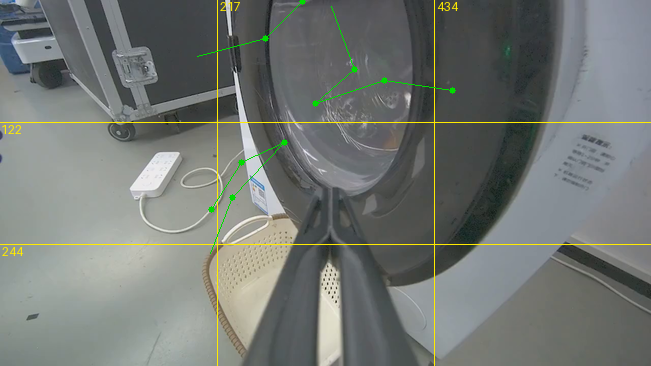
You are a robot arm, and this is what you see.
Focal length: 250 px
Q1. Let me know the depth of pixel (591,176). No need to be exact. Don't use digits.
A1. Twenty-one centimetres.

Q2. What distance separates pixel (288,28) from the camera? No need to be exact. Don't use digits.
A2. Forty centimetres.

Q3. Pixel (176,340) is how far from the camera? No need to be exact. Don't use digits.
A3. Forty-nine centimetres.

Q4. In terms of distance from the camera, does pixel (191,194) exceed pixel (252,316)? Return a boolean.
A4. True

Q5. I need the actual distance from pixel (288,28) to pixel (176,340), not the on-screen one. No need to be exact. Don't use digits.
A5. Sixty-three centimetres.

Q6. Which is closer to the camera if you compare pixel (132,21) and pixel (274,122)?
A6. Pixel (274,122).

